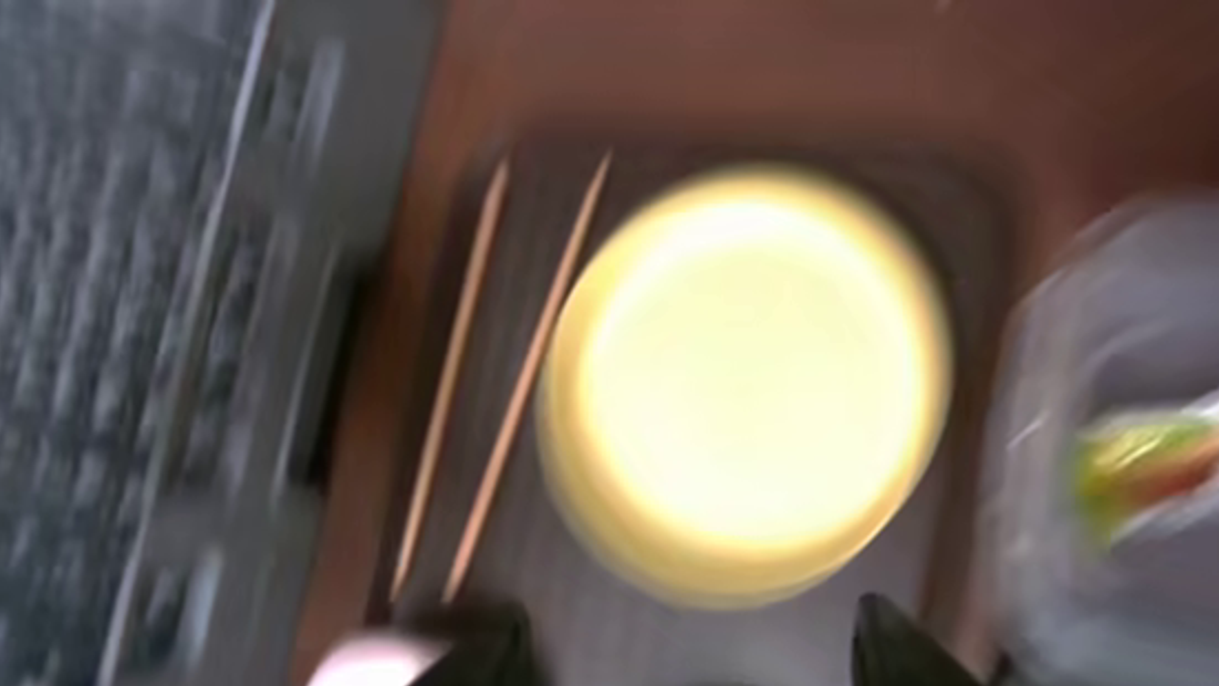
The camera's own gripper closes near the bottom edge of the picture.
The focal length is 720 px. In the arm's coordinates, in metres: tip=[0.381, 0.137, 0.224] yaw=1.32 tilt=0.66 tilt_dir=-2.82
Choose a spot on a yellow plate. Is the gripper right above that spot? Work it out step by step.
Yellow plate: at (746, 388)
Spot straight below the gripper: (889, 534)
Offset right in the picture ≈ -0.063 m
Offset up in the picture ≈ 0.065 m
Picture right, in the arm's axes = (cos(yaw), sin(yaw)) = (cos(1.32), sin(1.32)) = (0.248, 0.969)
Picture up, in the arm's axes = (-sin(yaw), cos(yaw)) = (-0.969, 0.248)
Move = offset right · picture right + offset up · picture up = -0.063 · (0.248, 0.969) + 0.065 · (-0.969, 0.248) = (-0.079, -0.045) m
New position = tip + move = (0.381, 0.137) + (-0.079, -0.045) = (0.302, 0.092) m
Length of the move = √((-0.079)² + (-0.045)²) = 0.091 m
Lined up (within 0.02 m)? 0.091 ≥ 0.02, so no
